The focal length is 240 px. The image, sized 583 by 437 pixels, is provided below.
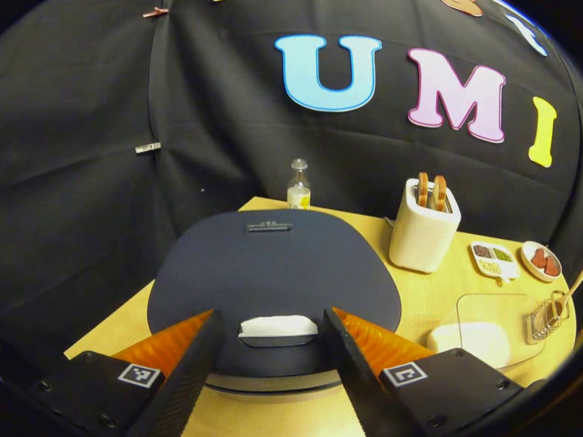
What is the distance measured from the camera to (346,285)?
0.201m

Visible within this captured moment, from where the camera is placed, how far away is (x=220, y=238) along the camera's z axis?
0.257 meters

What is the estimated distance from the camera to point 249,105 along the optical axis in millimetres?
670

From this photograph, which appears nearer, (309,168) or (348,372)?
(348,372)

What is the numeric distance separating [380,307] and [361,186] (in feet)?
1.908

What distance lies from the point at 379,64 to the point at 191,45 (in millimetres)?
664

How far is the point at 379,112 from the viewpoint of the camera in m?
0.591

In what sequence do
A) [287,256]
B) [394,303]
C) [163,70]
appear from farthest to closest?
1. [163,70]
2. [287,256]
3. [394,303]

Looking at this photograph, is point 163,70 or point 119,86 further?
point 163,70

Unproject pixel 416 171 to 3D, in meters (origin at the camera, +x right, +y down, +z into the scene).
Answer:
(0.383, -0.158, 0.633)

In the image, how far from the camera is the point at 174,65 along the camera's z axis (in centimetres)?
63.0

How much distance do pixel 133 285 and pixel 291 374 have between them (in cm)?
92.3

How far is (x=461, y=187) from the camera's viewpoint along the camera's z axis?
1.938ft

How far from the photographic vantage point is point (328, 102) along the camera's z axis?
61.4 cm

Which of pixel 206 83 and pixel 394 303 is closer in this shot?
pixel 394 303

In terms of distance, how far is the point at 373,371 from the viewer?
0.075 meters

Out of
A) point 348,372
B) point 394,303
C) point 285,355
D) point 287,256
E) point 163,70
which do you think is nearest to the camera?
point 348,372

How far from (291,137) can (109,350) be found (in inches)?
29.98

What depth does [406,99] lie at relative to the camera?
0.548m

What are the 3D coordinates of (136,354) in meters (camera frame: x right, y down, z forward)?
(-0.072, 0.076, 0.076)

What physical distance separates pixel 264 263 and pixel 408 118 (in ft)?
2.090

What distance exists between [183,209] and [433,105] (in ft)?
3.266

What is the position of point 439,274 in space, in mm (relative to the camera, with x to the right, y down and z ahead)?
(349, 149, 456)
